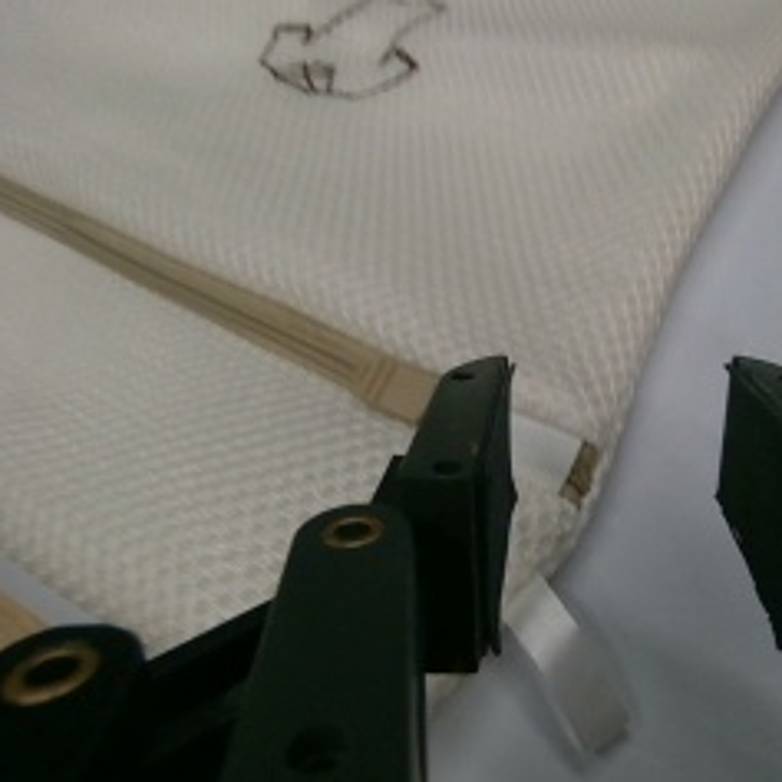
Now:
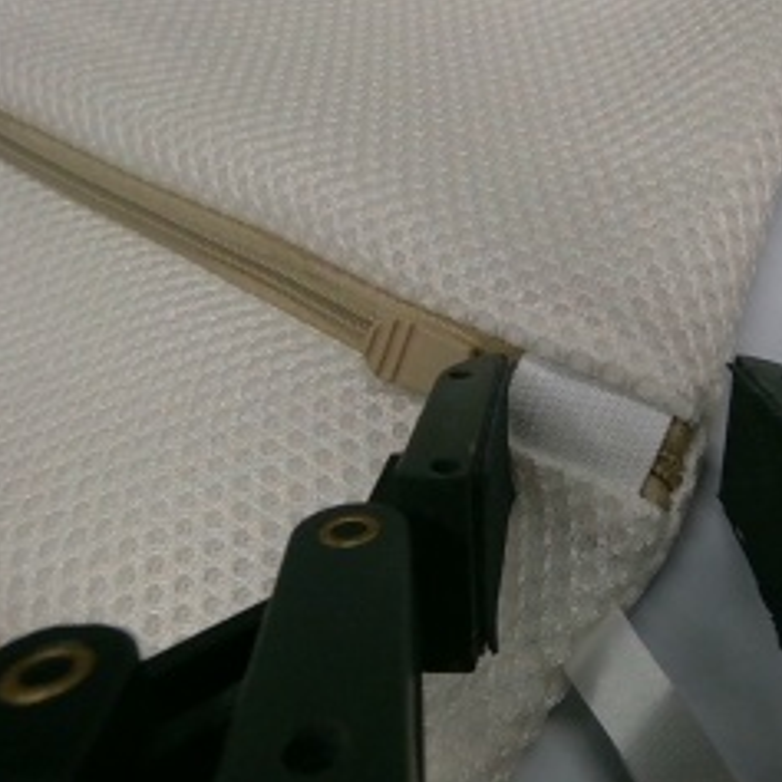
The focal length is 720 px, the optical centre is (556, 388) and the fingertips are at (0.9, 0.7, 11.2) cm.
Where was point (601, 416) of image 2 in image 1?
[530, 439]
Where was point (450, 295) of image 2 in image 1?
[424, 352]
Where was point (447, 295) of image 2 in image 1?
[421, 352]
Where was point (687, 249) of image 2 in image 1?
[598, 325]
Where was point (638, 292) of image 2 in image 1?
[561, 354]
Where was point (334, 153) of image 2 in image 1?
[342, 250]
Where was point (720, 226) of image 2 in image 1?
[623, 310]
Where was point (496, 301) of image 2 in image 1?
[457, 357]
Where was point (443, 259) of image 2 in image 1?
[420, 327]
